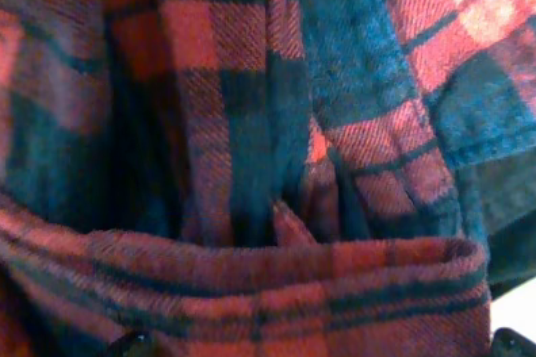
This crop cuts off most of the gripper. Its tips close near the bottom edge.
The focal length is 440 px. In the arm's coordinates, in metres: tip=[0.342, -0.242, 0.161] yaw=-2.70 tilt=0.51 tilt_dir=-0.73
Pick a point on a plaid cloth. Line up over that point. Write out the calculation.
Plaid cloth: at (268, 234)
Spot straight below the gripper: (307, 352)
Error right in the picture ≈ -0.012 m
Error up in the picture ≈ 0.024 m
Picture right, in the arm's axes = (cos(yaw), sin(yaw)) = (cos(-2.70), sin(-2.70)) = (-0.904, -0.427)
Picture up, in the arm's axes = (-sin(yaw), cos(yaw)) = (0.427, -0.904)
Move = error right × picture right + error up × picture up = -0.012 × (-0.904, -0.427) + 0.024 × (0.427, -0.904) = (0.021, -0.017) m
New position = tip + move = (0.342, -0.242) + (0.021, -0.017) = (0.363, -0.259) m
Length of the move = √(0.021² + (-0.017)²) = 0.027 m
Lined up before moving (within 0.02 m)? 0.027 ≥ 0.02, so no
